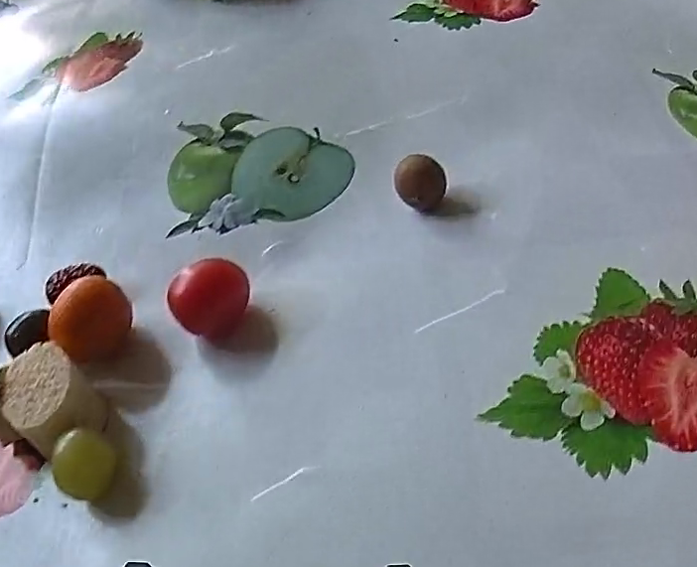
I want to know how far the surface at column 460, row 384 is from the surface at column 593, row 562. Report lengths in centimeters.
7.2 centimeters.
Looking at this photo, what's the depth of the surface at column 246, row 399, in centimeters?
21.2 centimeters.
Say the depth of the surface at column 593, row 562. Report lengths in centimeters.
14.8 centimeters.
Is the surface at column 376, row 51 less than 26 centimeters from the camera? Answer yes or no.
No.
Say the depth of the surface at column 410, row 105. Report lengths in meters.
0.299 meters.
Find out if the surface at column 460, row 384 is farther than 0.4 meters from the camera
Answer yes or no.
No.
